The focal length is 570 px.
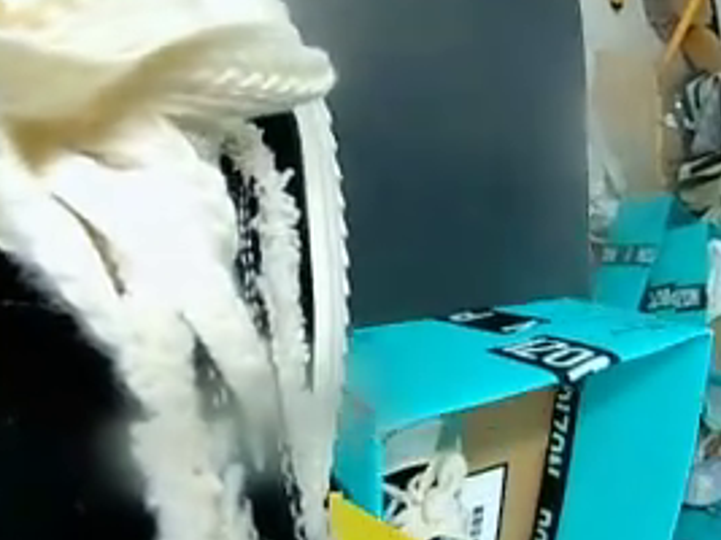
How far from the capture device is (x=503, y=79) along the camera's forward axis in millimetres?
450

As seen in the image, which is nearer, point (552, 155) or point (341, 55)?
point (341, 55)

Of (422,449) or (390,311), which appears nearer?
(422,449)

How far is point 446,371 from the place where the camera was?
11.73 inches

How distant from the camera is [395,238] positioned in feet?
1.36

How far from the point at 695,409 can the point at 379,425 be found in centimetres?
28.9

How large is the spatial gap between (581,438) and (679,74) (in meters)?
1.63

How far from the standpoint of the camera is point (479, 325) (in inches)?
15.92

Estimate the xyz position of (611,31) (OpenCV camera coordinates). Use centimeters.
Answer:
(80.4, -75.9, 156.8)

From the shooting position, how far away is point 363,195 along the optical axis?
0.40 m

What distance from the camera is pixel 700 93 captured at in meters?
1.45

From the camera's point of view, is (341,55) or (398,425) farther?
(341,55)

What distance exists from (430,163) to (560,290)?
0.584ft

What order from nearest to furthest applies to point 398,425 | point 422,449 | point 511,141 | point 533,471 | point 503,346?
point 398,425 → point 503,346 → point 422,449 → point 511,141 → point 533,471

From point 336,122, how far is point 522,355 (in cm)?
19.8

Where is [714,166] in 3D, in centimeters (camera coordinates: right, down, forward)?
(96.8, -29.2, 131.9)

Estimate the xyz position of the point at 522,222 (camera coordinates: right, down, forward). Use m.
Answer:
(0.138, -0.041, 0.470)

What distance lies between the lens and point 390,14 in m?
0.40

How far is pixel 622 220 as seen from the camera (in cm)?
137.7

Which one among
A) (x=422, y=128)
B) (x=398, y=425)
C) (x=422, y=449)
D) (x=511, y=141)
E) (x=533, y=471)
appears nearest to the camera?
(x=398, y=425)

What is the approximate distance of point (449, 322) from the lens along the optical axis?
0.42 metres

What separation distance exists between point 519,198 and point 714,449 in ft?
5.63

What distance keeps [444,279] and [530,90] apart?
18.6 cm
